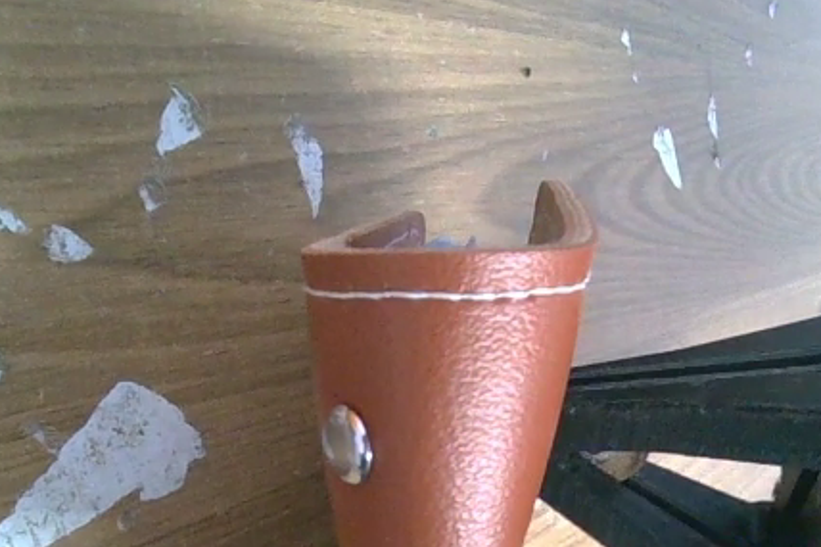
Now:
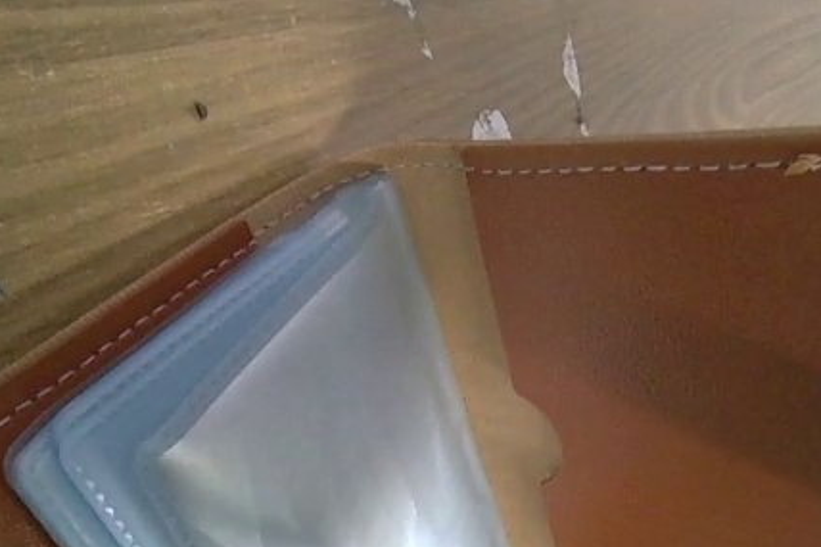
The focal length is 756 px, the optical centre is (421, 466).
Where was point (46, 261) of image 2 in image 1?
[453, 127]
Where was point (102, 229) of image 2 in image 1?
[478, 119]
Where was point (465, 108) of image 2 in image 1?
[650, 120]
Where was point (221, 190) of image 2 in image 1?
[529, 120]
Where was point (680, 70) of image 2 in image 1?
[781, 144]
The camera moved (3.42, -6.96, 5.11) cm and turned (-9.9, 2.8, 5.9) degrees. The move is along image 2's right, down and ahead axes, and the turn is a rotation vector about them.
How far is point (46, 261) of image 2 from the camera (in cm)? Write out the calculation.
In image 1: (453, 127)
Lens distortion: small
With the camera's turn undone = (453, 127) rotated by (9.9, -2.8, -5.9) degrees = (372, -45)
Disparity in x = 372 − 46 = 326 px
Pixels from centre = 372 − 421 = -49 px
Depth = (focal length × move right − pixels from centre × move ahead) / disparity = (756 × 3.42 − (-49) × 5.11) / 326 = (2585.52 − (-250.39)) / 326 = 2835.91 / 326 = 8.7 cm
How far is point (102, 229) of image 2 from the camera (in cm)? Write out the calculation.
In image 1: (478, 119)
Lens distortion: small
With the camera's turn undone = (478, 119) rotated by (9.9, -2.8, -5.9) degrees = (398, -56)
Disparity in x = 398 − 102 = 296 px
Pixels from centre = 398 − 421 = -23 px
Depth = (focal length × move right − pixels from centre × move ahead) / disparity = (756 × 3.42 − (-23) × 5.11) / 296 = (2585.52 − (-117.53)) / 296 = 2703.05 / 296 = 9.1 cm
